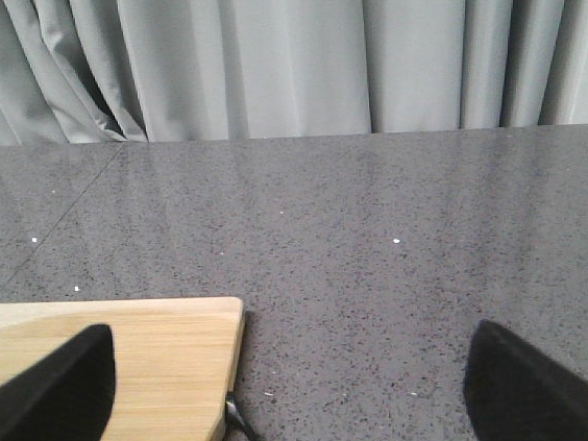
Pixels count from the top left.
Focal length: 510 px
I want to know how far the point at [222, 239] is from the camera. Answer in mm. 467 millimetres
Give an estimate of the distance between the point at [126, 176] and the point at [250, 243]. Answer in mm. 218 millimetres
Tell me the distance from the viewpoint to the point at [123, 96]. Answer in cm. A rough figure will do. 65 centimetres
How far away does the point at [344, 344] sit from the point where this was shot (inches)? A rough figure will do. 14 inches
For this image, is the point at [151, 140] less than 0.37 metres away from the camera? no
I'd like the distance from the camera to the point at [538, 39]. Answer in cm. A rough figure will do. 59 centimetres
